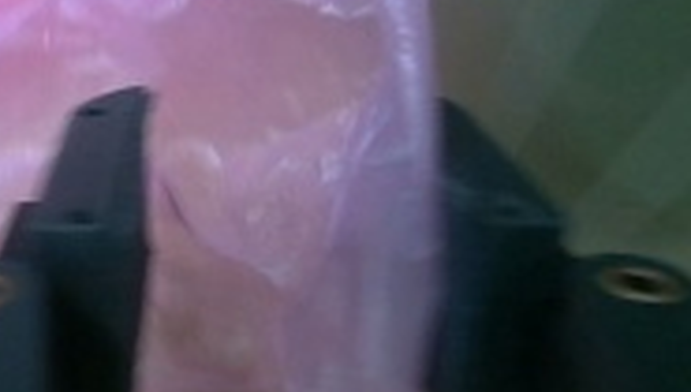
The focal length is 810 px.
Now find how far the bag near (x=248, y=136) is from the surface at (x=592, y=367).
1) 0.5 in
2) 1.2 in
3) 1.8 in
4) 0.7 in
3
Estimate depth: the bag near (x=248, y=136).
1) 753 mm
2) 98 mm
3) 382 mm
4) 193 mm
2
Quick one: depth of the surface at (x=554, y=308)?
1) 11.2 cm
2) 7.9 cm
2
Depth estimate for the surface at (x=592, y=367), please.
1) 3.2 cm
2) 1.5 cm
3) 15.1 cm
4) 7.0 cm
4
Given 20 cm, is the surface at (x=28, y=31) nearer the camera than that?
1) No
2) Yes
2
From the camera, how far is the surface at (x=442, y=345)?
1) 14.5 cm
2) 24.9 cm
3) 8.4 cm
3
